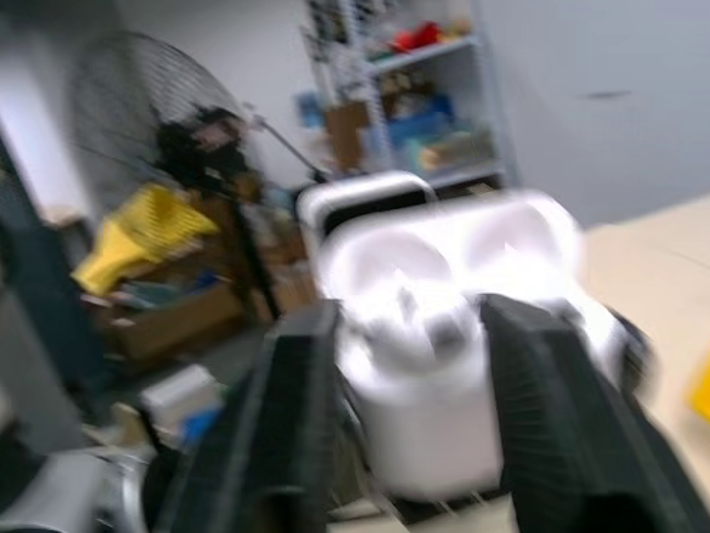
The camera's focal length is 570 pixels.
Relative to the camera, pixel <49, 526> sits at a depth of twenty-eight centimetres.
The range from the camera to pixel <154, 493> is thirty centimetres.
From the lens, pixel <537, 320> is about eight centimetres away.
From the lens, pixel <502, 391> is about eight centimetres away.
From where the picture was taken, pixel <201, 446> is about six centimetres away.
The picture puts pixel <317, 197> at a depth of sixteen centimetres.
